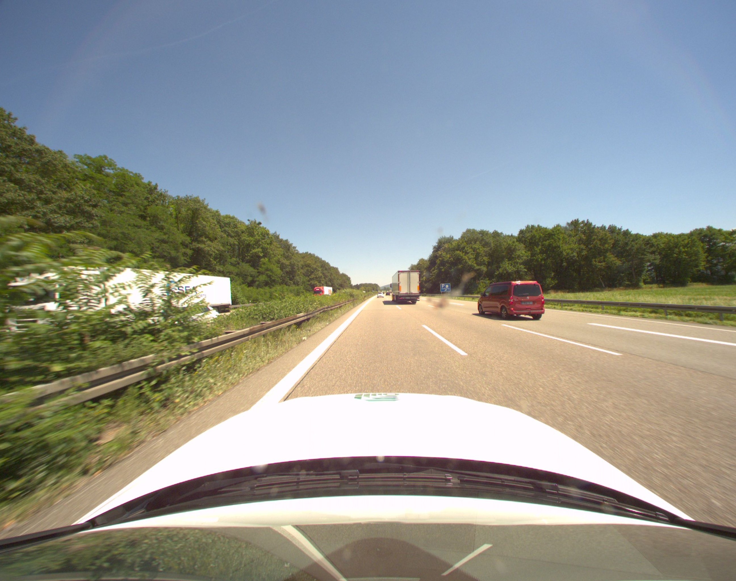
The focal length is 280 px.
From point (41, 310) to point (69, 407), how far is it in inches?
35.2

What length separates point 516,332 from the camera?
385 inches

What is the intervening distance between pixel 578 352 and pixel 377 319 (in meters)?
9.67

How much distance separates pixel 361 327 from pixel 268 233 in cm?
7433

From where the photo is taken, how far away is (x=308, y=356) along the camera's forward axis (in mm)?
6624

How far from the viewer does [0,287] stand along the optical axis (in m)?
2.50

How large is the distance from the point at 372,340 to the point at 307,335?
2.54 metres

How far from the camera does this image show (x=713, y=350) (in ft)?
21.4

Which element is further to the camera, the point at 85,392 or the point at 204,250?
the point at 204,250

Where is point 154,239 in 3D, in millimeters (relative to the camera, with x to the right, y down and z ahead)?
(-28390, -6381, 35707)

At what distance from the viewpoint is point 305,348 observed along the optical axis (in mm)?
7584

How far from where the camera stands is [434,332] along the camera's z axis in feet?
33.4

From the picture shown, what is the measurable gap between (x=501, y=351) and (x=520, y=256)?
82727 mm

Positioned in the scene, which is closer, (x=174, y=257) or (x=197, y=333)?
(x=197, y=333)

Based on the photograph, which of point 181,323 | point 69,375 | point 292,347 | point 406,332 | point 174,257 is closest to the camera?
point 69,375

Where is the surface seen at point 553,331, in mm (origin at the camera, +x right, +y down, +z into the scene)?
(6468, 1503, 9863)

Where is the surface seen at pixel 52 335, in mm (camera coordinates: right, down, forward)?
(-3621, 524, 3115)

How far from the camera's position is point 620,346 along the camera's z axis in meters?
7.09

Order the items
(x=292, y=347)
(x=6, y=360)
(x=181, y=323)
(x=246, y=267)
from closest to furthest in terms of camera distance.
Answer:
1. (x=6, y=360)
2. (x=181, y=323)
3. (x=292, y=347)
4. (x=246, y=267)

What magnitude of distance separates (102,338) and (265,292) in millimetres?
66887

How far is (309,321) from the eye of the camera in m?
11.8

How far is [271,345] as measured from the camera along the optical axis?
7.20 m

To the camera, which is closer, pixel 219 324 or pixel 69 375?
pixel 69 375
